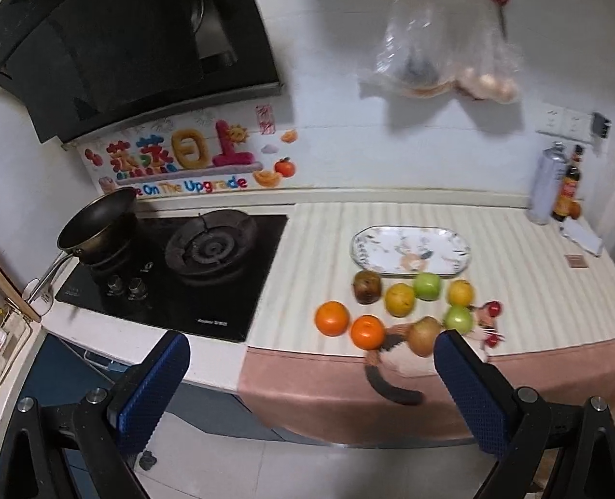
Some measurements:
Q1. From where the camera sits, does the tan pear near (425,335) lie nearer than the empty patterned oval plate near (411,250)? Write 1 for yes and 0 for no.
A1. 1

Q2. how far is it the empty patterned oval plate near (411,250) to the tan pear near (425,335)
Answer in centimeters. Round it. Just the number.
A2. 26

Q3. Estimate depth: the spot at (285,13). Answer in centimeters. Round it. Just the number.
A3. 51

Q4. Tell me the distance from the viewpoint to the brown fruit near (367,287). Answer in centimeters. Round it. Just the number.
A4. 55

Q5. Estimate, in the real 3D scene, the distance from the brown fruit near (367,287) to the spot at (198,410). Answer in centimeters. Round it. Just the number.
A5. 59

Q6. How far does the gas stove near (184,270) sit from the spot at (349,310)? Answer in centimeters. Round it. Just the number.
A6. 39

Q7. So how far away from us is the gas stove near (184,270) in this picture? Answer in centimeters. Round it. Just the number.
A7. 66

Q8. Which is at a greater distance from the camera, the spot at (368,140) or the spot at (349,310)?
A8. spot at (368,140)

